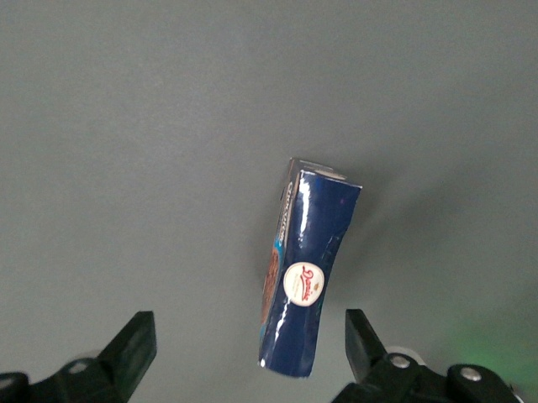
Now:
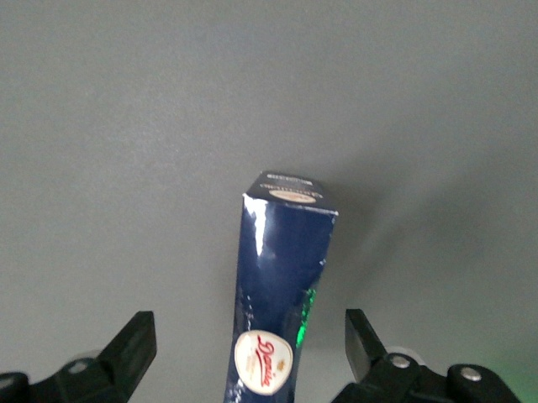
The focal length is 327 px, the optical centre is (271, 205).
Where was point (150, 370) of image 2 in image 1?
[176, 280]
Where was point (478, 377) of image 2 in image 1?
on the gripper
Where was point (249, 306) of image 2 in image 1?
moved
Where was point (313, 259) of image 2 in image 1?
moved
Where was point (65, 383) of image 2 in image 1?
on the gripper
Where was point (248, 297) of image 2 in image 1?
moved
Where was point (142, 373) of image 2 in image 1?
on the gripper
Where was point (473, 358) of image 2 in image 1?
[440, 262]
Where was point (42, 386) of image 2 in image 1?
on the gripper
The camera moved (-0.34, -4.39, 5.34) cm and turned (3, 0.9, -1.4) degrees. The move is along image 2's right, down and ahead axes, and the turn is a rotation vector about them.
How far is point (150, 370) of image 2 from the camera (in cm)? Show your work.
In image 1: (176, 280)
Lens distortion: small
Without the rotation = (176, 280) rotated by (-3, -0.9, 1.4) degrees = (167, 296)
Shift in y = 296 − 370 = -74 px
Pixels from centre = 296 − 205 = 91 px
Depth = (focal length × move down − pixels from centre × move ahead) / shift = (327 × (-4.39) − 91 × 5.34) / (-74) = (-1435.53 − 485.94) / (-74) = -1921.47 / (-74) = 26.0 cm
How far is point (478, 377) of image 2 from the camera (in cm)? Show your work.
In image 1: it moves with the camera, so can't triangulate
Depth ≈ 9.1 cm
